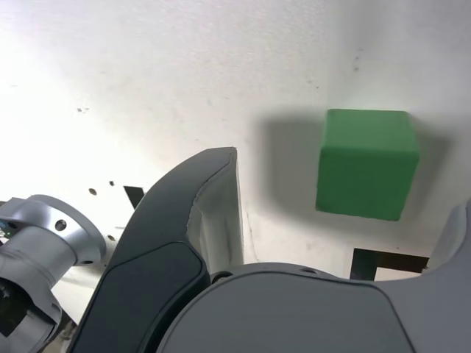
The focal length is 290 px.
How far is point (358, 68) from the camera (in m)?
0.140
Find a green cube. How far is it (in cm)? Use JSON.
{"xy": [369, 161], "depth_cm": 12.6}
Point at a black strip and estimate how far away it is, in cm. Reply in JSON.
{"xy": [135, 193], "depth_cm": 25.3}
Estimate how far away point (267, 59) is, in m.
0.151
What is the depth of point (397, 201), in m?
0.132
